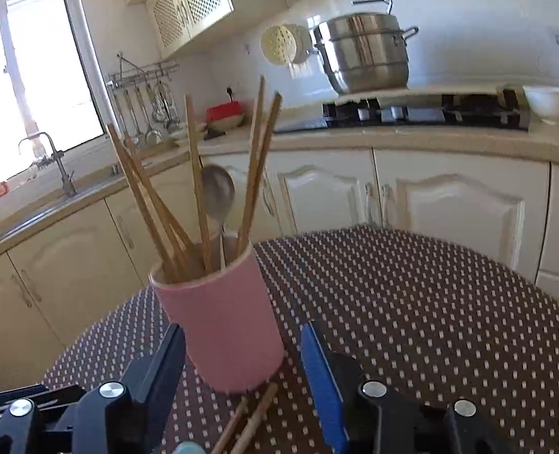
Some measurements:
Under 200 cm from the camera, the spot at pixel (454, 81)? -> Yes.
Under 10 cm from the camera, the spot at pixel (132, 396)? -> Yes.
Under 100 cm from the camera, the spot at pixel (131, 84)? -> No.
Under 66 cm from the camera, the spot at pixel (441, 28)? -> No.
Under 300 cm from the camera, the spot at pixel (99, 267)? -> Yes.
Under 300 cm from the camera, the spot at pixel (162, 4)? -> Yes.
